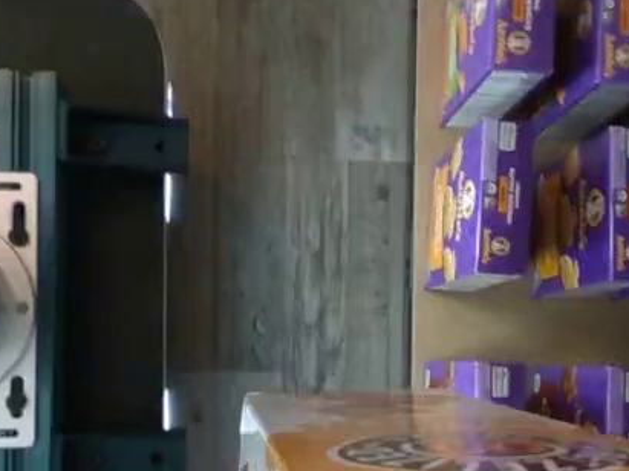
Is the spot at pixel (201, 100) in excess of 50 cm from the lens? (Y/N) Y
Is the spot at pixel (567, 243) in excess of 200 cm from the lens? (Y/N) N
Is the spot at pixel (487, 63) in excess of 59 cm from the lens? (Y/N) Y
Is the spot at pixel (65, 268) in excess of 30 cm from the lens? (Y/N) Y
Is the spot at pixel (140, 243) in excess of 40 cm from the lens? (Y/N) Y
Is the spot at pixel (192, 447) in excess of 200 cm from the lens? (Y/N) N
